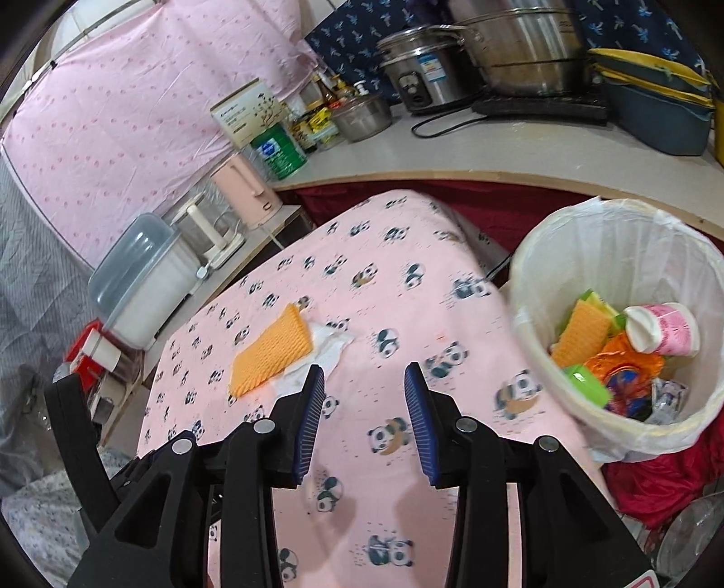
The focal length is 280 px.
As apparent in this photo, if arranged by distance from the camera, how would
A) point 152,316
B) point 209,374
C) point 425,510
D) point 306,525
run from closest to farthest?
point 425,510 → point 306,525 → point 209,374 → point 152,316

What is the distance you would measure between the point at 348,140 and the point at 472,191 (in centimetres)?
51.6

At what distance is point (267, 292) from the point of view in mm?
456

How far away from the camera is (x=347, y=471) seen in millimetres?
197

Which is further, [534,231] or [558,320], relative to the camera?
[558,320]

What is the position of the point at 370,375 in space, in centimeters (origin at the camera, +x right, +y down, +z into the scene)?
(0.6, 6.4, 24.8)

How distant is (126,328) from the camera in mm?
632

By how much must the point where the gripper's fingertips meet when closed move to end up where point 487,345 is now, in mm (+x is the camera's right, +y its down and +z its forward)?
(96, -4, 76)

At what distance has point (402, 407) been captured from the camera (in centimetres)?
21.1

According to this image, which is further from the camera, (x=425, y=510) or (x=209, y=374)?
(x=209, y=374)

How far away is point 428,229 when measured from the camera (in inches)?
13.04

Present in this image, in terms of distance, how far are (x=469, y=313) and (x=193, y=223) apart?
0.835 metres

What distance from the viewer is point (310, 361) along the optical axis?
288 mm

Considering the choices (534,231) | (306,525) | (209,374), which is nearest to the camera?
(306,525)

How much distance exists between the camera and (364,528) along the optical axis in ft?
0.515

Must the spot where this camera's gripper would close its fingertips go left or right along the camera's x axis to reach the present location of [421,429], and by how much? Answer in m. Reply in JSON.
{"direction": "right", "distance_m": 0.018}

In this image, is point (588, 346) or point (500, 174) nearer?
point (588, 346)

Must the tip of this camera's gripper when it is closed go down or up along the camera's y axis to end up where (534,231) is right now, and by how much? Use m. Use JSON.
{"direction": "up", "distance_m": 0.108}

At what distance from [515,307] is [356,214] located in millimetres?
331

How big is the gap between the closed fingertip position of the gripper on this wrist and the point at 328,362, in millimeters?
154

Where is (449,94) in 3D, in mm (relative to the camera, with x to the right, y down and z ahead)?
(218, -536, 544)

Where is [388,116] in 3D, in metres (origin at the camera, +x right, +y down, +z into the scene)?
(0.071, -0.557, 0.694)

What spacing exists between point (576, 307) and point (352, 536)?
350mm

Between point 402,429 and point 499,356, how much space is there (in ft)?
0.303

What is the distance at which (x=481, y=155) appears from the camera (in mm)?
356

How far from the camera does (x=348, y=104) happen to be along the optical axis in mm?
674

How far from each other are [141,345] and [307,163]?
83.0cm
